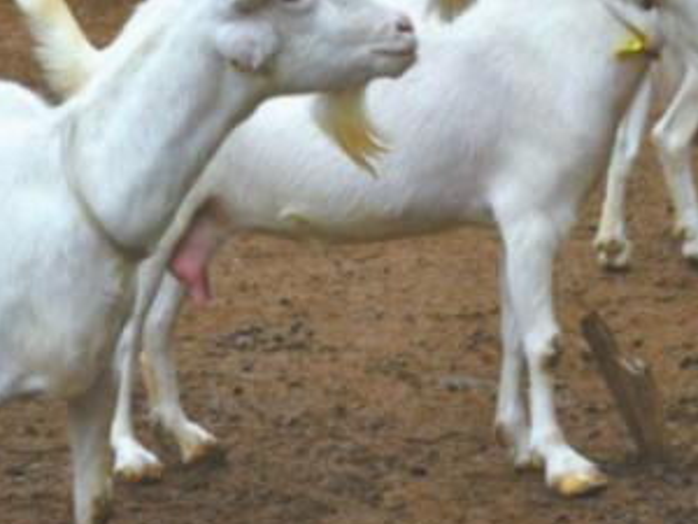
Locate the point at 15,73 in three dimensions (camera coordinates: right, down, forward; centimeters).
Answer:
(-159, -90, 1355)

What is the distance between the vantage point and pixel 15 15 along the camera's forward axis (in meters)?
15.1

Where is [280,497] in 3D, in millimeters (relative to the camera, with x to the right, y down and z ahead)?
(-185, 638, 7698)

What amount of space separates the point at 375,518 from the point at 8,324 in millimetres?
1837

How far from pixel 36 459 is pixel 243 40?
251cm

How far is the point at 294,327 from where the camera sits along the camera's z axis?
949 cm

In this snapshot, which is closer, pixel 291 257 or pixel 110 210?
pixel 110 210

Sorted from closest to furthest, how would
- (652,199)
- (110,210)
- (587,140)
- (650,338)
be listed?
(110,210) → (587,140) → (650,338) → (652,199)

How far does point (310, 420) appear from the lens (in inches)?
333

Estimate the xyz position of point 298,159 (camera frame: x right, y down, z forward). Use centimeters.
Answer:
(-13, -28, 758)

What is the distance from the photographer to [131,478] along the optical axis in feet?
25.7

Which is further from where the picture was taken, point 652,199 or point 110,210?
point 652,199

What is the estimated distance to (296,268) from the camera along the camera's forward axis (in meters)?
10.3

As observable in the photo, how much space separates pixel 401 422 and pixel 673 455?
92 centimetres

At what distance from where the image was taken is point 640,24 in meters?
7.40

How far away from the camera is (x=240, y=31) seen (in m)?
5.88

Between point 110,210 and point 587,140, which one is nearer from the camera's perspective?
point 110,210

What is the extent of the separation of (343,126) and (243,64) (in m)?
0.41

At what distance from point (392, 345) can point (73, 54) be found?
7.76 feet

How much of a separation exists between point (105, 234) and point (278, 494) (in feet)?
6.37

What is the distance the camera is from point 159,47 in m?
5.98

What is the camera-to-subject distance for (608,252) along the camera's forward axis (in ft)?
32.9

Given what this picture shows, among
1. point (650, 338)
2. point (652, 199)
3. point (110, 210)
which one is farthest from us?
point (652, 199)
